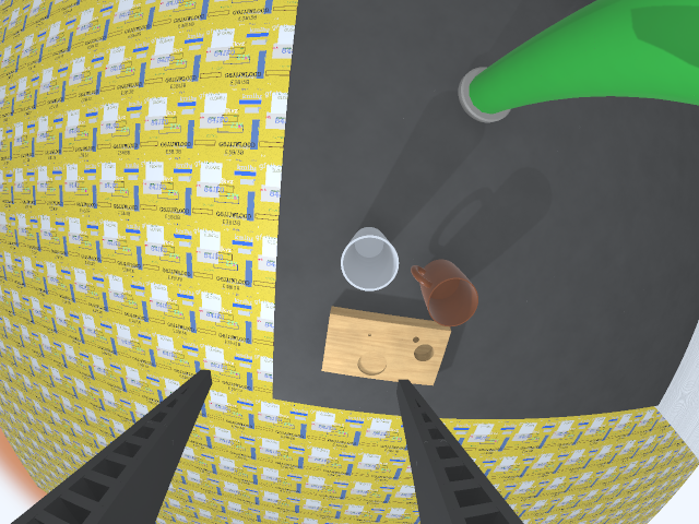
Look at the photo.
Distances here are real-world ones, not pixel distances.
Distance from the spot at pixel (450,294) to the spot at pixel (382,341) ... 0.142 m
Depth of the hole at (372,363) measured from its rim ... 0.005 m
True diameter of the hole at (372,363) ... 0.052 m
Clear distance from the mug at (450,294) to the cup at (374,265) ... 0.037 m
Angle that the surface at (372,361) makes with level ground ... 0 deg
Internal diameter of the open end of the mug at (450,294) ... 0.073 m
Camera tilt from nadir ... 17 deg
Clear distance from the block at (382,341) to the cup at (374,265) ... 0.092 m
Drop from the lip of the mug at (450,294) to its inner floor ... 0.093 m
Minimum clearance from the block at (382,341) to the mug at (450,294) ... 0.041 m
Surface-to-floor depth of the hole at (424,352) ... 0.023 m
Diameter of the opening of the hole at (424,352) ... 0.036 m
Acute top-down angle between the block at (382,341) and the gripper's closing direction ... 6 deg
